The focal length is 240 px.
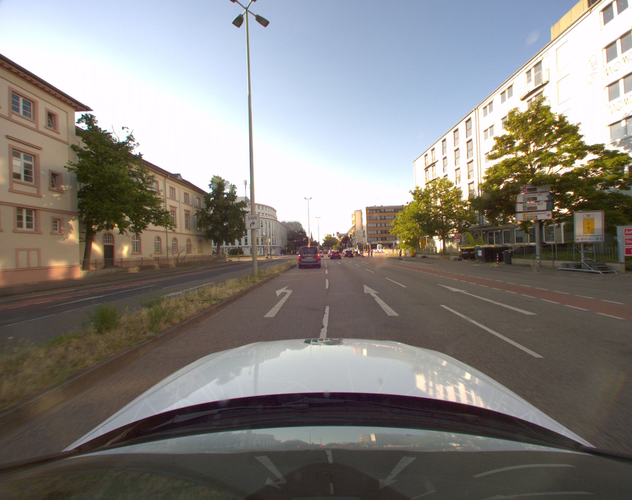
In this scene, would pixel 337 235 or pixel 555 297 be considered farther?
pixel 337 235

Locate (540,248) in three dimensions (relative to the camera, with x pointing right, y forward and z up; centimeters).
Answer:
(1541, 1657, 3)

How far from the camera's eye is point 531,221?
1674 centimetres

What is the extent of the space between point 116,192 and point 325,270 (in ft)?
55.0

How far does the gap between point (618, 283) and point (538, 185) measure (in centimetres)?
767

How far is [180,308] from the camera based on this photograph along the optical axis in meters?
5.35

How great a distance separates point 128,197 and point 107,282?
6.01m

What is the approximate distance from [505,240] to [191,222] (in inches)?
1757

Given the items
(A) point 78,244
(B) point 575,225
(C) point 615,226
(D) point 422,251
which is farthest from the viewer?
(D) point 422,251

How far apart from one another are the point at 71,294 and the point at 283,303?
453 inches

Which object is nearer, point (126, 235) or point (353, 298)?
point (353, 298)

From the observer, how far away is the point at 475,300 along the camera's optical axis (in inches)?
267

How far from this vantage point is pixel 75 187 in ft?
57.1

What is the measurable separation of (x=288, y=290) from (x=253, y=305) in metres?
2.54

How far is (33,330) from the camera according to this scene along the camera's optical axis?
17.1 feet

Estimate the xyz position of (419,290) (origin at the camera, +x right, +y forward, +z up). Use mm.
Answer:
(3564, 8542, -1500)

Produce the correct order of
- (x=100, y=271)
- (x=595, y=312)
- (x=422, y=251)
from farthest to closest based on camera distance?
(x=422, y=251) > (x=100, y=271) > (x=595, y=312)

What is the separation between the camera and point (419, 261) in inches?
1089

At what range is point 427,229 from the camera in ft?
95.8

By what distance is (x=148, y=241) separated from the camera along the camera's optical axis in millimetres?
29827

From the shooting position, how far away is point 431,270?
1594cm

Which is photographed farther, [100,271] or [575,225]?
[100,271]

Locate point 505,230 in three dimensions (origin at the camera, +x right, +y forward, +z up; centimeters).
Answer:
(2055, 2630, 198)
